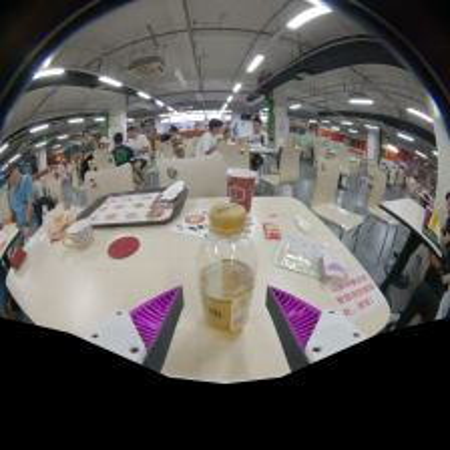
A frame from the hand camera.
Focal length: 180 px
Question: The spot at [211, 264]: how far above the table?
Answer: It's 139 millimetres up.

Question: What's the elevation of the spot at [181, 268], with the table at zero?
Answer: It's 0 millimetres up.

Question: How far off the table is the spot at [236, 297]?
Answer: Its height is 101 millimetres.

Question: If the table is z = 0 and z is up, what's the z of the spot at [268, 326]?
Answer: It's 0 millimetres up.

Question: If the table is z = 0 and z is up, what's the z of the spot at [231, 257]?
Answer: It's 146 millimetres up.

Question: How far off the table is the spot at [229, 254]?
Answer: Its height is 148 millimetres.

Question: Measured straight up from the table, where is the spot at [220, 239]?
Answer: Its height is 157 millimetres.

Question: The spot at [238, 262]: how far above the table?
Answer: It's 141 millimetres up.

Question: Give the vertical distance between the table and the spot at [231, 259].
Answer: Its height is 145 millimetres.

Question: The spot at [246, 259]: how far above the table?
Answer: Its height is 141 millimetres.

